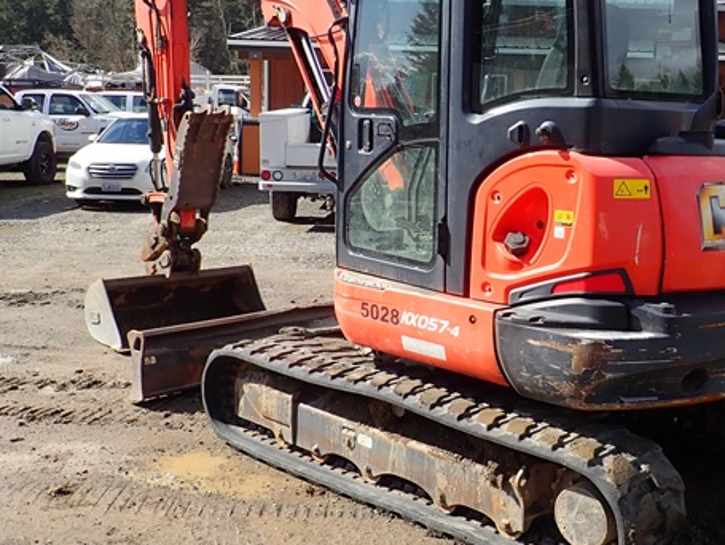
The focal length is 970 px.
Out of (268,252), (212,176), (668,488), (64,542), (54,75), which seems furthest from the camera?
(54,75)

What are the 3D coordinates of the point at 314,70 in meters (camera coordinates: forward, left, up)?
(5.79, 0.28, 1.20)

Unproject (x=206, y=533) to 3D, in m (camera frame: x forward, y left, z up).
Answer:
(4.46, 0.69, -1.15)

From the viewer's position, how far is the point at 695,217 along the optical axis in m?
3.74

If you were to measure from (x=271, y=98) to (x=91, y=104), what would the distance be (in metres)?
6.10

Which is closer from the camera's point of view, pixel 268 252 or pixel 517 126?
pixel 517 126

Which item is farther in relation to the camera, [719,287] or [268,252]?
[268,252]

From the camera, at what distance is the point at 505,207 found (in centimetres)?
387

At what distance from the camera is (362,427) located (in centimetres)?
477

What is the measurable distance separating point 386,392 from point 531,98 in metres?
1.47

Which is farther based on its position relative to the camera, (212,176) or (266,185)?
(266,185)

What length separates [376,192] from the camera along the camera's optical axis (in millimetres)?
4596

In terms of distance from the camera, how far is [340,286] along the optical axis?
4.77m

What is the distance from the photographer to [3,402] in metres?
6.32

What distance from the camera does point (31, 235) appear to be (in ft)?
43.5

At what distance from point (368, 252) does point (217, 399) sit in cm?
156

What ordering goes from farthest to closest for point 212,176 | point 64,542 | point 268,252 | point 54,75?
point 54,75 → point 268,252 → point 212,176 → point 64,542

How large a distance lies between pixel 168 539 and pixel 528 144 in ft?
7.64

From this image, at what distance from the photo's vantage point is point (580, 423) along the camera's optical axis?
399 centimetres

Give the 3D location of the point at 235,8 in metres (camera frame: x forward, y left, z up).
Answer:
(62.28, 8.03, 16.76)

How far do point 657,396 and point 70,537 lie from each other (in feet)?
8.55

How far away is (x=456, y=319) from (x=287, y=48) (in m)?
15.2

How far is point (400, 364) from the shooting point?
480 cm
